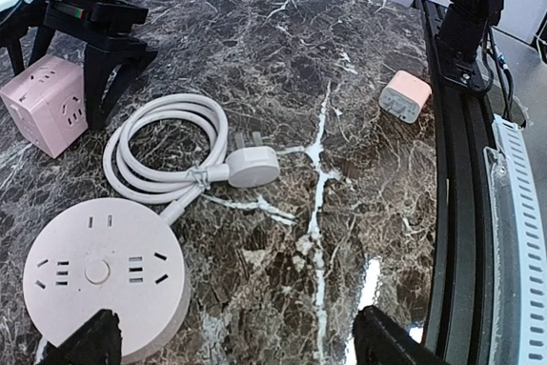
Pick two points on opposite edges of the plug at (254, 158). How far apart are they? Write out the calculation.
True size ≈ 3.3 cm
Endpoints: (226, 163), (275, 155)
Size in pixels = √((275 − 226)² + (163 − 155)²) = 50 px
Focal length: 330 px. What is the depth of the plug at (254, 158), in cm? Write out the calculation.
Depth = focal length × true size ÷ size in pixels = 330 × 3.3 ÷ 50 = 21.8 cm
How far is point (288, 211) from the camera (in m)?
0.226
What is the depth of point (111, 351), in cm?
8.2
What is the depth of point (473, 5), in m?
0.293
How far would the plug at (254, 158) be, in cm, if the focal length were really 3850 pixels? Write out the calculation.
Depth = focal length × true size ÷ size in pixels = 3850 × 3.3 ÷ 50 = 254.1 cm
